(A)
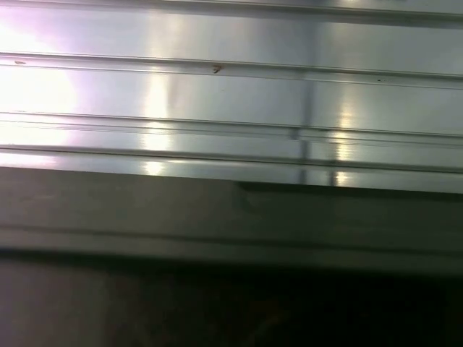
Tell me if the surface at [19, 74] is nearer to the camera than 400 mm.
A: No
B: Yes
B
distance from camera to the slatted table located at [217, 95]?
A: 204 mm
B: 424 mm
A
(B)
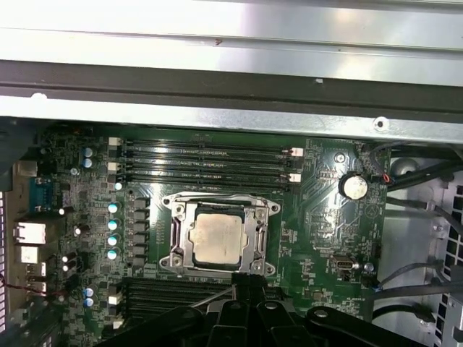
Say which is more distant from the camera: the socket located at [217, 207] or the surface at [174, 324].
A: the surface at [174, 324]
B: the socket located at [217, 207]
B
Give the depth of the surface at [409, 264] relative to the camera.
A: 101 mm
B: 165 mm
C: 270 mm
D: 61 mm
C
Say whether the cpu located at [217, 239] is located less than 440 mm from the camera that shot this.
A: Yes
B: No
A
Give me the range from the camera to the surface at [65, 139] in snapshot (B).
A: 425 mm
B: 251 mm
B
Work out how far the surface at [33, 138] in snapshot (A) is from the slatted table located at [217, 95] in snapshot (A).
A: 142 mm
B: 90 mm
A
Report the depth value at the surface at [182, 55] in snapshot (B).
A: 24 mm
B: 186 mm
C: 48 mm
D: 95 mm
D
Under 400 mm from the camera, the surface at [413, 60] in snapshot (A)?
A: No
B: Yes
B
